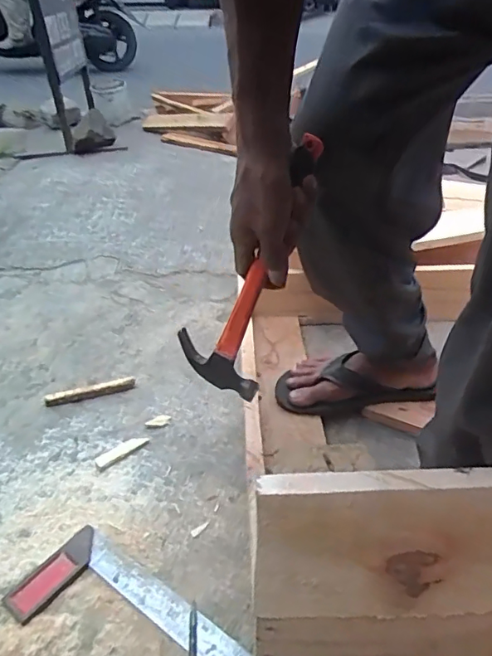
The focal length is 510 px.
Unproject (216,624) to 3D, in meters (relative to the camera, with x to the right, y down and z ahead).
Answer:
(-0.031, 0.316, 0.562)

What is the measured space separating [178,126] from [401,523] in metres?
2.275

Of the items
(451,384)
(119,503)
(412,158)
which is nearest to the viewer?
(451,384)

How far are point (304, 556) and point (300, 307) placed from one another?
644mm

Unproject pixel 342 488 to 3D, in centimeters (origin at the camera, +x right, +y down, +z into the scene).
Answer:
(6.9, 11.5, 37.4)

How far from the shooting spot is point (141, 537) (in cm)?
64.9

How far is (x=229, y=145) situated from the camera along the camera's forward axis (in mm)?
2072

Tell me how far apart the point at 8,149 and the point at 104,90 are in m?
0.599

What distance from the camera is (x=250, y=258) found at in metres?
0.499

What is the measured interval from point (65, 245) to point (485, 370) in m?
1.248

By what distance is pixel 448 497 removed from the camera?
37.9 centimetres

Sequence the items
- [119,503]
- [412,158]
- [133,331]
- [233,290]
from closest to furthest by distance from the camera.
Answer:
[412,158] → [119,503] → [133,331] → [233,290]

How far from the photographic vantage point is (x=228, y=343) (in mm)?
518

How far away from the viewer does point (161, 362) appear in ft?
3.114

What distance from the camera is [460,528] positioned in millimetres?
393

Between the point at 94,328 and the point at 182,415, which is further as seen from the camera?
the point at 94,328

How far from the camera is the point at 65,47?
86.89 inches

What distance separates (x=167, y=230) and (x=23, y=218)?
0.475 metres

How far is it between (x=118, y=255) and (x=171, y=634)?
3.122 feet

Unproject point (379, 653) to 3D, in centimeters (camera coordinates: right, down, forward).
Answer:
(12.0, 29.3, 47.7)

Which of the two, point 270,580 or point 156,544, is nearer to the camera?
point 270,580

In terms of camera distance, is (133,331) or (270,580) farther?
(133,331)

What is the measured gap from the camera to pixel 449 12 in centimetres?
43.3
